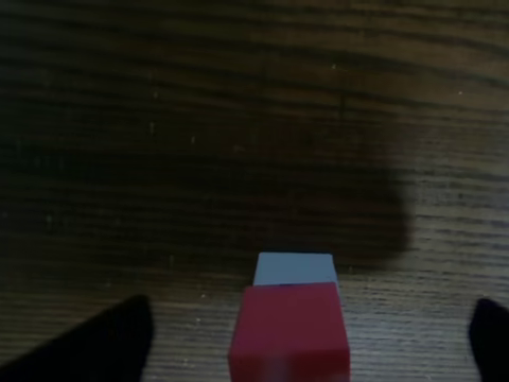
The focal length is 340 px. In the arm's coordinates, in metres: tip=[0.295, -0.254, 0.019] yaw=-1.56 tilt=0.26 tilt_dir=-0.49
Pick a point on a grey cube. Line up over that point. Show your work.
Grey cube: pixel (295, 268)
Going straight down, the gripper lands at: (307, 319)
Error right in the image ≈ -0.002 m
Error up in the image ≈ 0.006 m
Image right, in the arm's axes = (cos(yaw), sin(yaw)) = (cos(-1.56), sin(-1.56)) = (0.011, -1.000)
Image up, in the arm's axes = (-sin(yaw), cos(yaw)) = (1.000, 0.011)
Move = error right · image right + error up · image up = -0.002 · (0.011, -1.000) + 0.006 · (1.000, 0.011) = (0.006, 0.002) m
New position = tip + move = (0.295, -0.254) + (0.006, 0.002) = (0.301, -0.252) m
Length of the move = √(0.006² + 0.002²) = 0.006 m
Already lined up (within 0.02 m)? 0.006 < 0.02, so yes
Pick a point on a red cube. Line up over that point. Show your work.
Red cube: pixel (288, 337)
Going straight down, the gripper lands at: (307, 319)
Error right in the image ≈ -0.005 m
Error up in the image ≈ 0.007 m (measured parallel to the ground, though from here the point appears below the landing spot)
Image right, in the arm's axes = (cos(yaw), sin(yaw)) = (cos(-1.56), sin(-1.56)) = (0.011, -1.000)
Image up, in the arm's axes = (-sin(yaw), cos(yaw)) = (1.000, 0.011)
Move = error right · image right + error up · image up = -0.005 · (0.011, -1.000) + 0.007 · (1.000, 0.011) = (0.007, 0.005) m
New position = tip + move = (0.295, -0.254) + (0.007, 0.005) = (0.302, -0.249) m
Length of the move = √(0.007² + 0.005²) = 0.009 m
Already lined up (within 0.02 m)? 0.009 < 0.02, so yes
